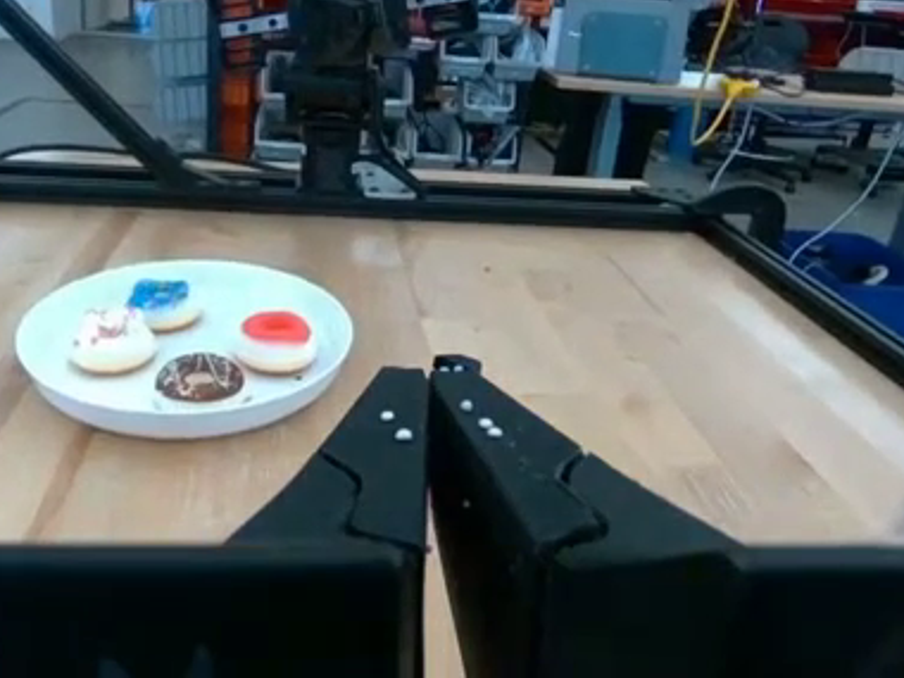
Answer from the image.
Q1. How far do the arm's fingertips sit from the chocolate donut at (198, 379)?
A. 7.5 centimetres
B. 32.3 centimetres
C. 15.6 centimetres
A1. B. 32.3 centimetres

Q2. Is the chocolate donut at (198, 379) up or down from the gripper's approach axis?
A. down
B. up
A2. A. down

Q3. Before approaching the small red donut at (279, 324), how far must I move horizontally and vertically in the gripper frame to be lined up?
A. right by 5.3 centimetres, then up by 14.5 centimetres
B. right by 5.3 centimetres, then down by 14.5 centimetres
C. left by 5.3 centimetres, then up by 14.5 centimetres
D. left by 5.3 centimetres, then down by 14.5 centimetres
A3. D. left by 5.3 centimetres, then down by 14.5 centimetres

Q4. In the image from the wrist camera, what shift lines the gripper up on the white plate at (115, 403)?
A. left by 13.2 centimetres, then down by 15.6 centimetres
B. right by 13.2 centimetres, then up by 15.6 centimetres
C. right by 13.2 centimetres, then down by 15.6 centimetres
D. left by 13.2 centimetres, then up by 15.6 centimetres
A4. A. left by 13.2 centimetres, then down by 15.6 centimetres

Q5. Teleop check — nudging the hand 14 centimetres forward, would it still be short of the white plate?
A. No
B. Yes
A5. B. Yes

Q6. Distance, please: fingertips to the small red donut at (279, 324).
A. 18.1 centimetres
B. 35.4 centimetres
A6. B. 35.4 centimetres

